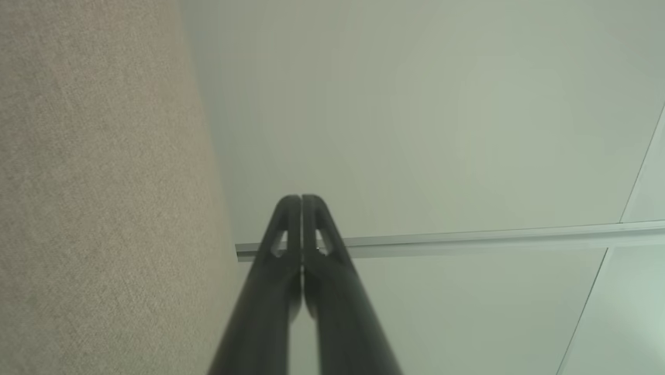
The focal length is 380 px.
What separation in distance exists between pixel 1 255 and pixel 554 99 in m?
0.70

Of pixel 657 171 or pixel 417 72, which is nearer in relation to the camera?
pixel 417 72

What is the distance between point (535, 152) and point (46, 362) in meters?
0.71

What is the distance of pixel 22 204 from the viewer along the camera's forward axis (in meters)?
0.16

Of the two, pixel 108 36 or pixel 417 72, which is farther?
pixel 417 72

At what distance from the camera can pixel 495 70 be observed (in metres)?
0.60

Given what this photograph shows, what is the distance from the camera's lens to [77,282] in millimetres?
193

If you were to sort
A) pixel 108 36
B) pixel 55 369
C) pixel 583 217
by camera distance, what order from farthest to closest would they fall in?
pixel 583 217 > pixel 108 36 > pixel 55 369

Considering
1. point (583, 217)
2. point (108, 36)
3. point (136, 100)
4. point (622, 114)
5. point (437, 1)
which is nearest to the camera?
point (108, 36)

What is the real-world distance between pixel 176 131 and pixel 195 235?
104 mm

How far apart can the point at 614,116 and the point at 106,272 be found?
75.5cm

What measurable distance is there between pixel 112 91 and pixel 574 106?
0.68 meters

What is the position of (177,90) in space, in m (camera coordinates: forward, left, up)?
(0.326, 0.137, 0.085)

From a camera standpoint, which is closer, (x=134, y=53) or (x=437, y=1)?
(x=134, y=53)

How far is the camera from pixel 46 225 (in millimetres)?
172

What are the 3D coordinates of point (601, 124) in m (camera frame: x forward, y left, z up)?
(0.655, -0.449, 0.105)

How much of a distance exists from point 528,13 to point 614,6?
0.12m

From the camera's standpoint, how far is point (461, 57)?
0.59 m

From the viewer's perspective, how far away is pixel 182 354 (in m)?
0.33

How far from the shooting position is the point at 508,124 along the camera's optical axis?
651 mm

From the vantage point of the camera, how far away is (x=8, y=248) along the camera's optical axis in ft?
0.49

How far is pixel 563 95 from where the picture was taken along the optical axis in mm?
622

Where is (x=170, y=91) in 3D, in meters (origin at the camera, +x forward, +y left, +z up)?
(0.307, 0.136, 0.080)
